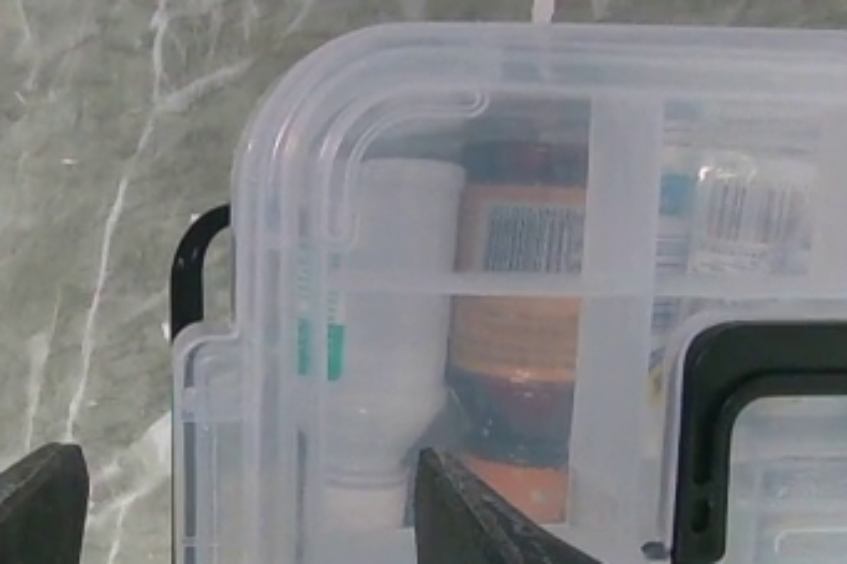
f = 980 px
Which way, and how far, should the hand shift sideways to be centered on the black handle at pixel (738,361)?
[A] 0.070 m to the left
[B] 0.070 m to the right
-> B
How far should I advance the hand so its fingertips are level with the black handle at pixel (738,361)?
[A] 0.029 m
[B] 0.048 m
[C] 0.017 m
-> C
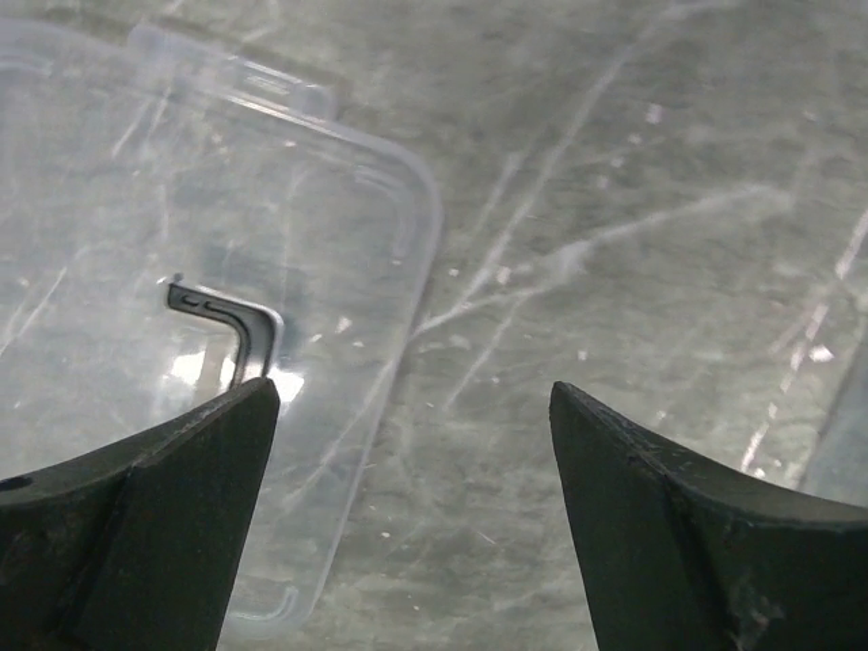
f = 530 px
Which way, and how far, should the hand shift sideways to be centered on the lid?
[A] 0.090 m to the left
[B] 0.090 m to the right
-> A
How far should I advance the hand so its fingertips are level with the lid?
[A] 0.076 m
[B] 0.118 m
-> A
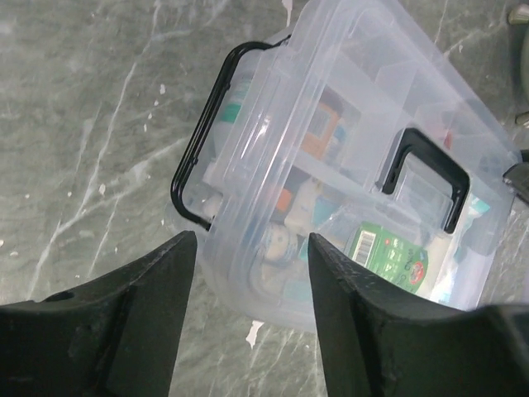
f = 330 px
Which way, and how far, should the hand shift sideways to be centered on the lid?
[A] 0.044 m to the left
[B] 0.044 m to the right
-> B
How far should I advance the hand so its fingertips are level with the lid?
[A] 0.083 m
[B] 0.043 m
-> B
